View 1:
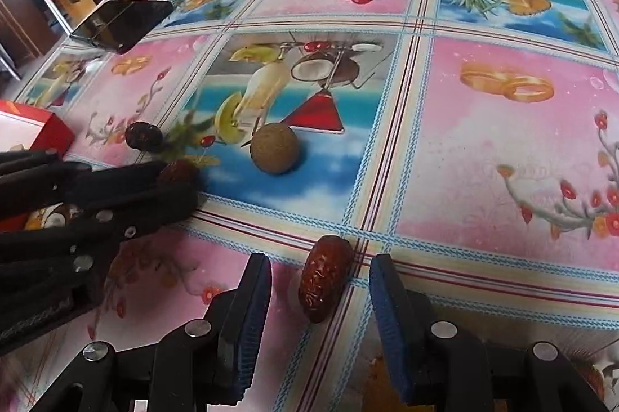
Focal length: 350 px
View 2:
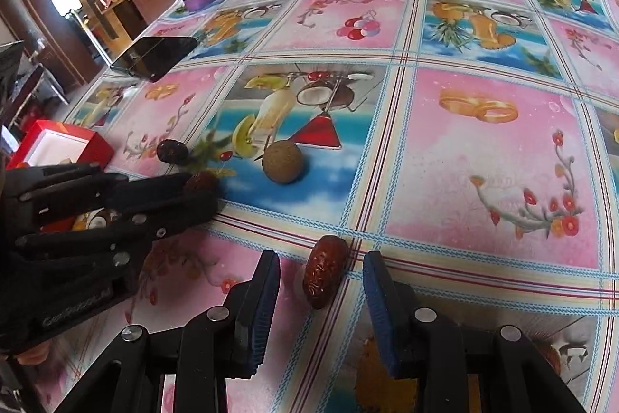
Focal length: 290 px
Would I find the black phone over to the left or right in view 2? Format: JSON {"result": "left"}
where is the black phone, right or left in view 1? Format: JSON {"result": "left"}
